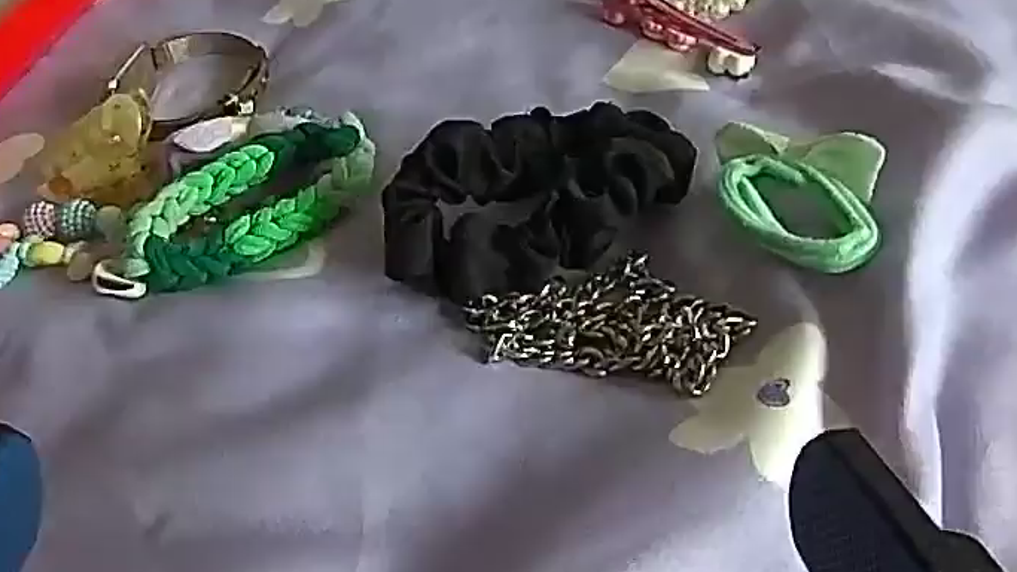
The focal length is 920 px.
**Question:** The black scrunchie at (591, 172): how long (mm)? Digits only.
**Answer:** 79

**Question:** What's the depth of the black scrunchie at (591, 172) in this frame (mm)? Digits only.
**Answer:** 231

